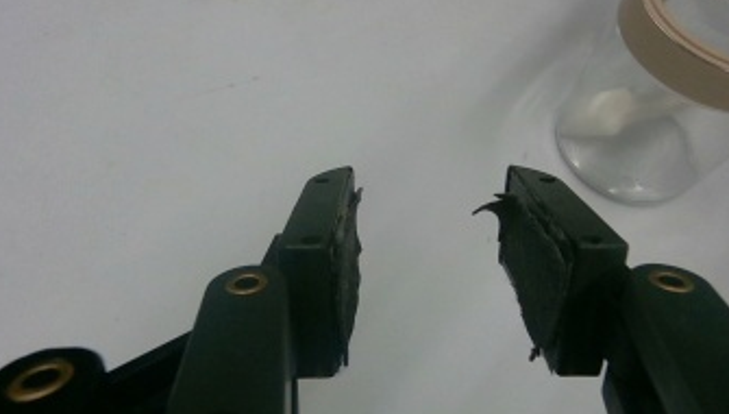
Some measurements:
viewer distance to the jar: 6.3 in.
the point at (x=634, y=77) distance from viewpoint: 7.2 in.
